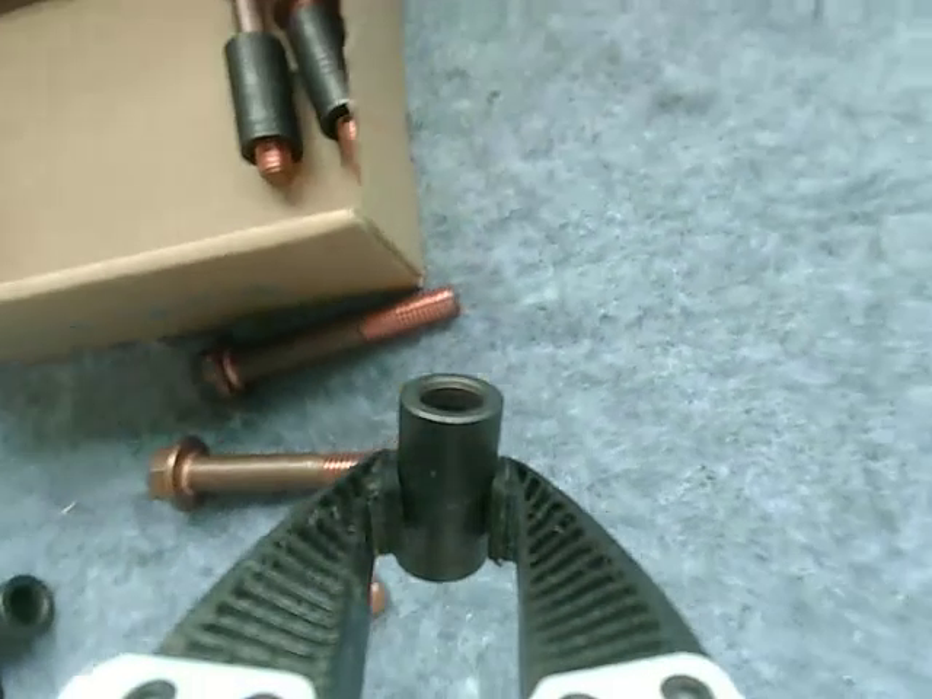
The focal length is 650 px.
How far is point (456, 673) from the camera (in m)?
0.168
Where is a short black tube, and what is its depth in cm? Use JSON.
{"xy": [449, 466], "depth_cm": 11.2}
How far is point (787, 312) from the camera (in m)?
0.168
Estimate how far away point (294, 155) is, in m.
0.196
